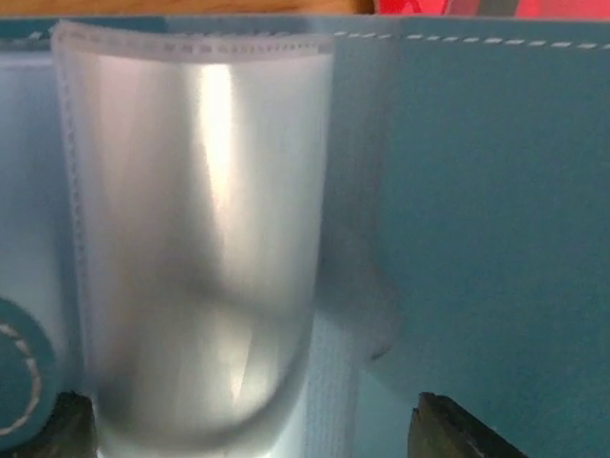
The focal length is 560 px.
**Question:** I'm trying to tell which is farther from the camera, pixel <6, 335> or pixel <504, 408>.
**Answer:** pixel <504, 408>

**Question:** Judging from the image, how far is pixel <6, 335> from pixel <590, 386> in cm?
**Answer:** 7.7

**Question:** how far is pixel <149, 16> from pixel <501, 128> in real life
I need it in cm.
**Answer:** 5.4

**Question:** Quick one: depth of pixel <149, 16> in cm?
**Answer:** 8.4

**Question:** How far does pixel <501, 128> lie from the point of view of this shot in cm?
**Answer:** 7.9

